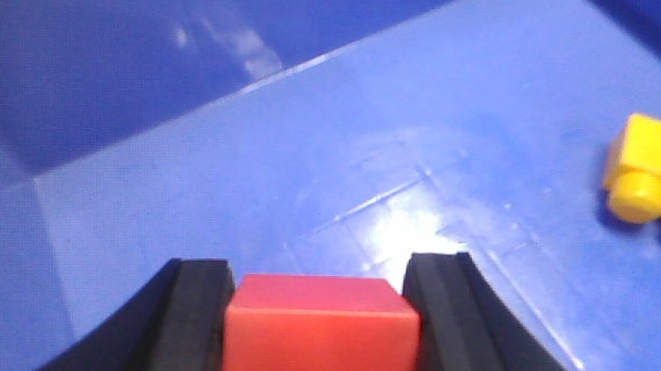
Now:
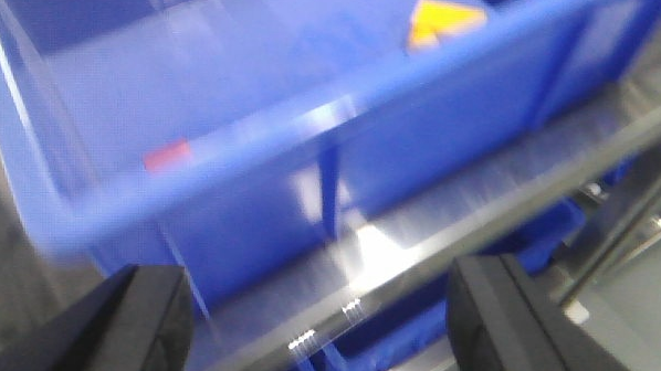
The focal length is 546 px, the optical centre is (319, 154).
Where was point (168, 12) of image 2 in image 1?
[213, 103]
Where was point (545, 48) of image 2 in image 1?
out of view
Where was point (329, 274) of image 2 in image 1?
out of view
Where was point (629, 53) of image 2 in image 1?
out of view
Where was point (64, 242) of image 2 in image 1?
out of view
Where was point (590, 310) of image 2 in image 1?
out of view
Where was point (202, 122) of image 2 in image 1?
hidden
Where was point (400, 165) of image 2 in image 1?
out of view
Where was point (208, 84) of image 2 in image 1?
[278, 241]
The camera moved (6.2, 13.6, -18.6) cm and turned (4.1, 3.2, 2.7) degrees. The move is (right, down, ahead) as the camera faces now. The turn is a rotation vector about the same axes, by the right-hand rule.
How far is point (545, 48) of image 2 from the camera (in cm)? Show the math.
Match in image 1: out of view, so can't triangulate
Depth ≈ 35.1 cm
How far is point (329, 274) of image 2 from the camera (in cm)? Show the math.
Match in image 1: out of view, so can't triangulate
Depth ≈ 36.2 cm
